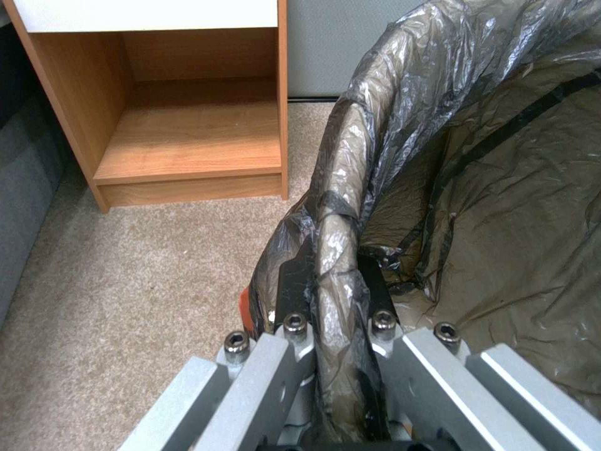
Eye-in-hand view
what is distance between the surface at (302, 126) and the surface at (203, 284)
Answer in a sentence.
They're about 390 millimetres apart.
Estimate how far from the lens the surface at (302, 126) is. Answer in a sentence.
The depth is 749 millimetres.
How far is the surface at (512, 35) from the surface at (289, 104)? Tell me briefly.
705 millimetres or so.
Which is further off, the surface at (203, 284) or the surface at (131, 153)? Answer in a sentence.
It would be the surface at (131, 153).
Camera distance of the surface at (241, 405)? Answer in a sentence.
The depth is 72 millimetres.
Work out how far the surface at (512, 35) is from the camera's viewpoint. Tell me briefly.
Roughly 139 millimetres from the viewpoint.
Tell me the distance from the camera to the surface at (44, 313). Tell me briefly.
About 469 millimetres from the camera.
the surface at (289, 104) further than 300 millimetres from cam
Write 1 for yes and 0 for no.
1
